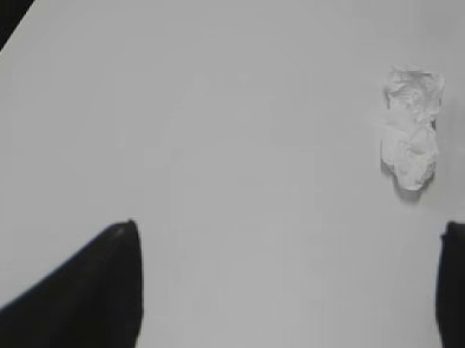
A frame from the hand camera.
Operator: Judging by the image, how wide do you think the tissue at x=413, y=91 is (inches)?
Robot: 1.4 inches
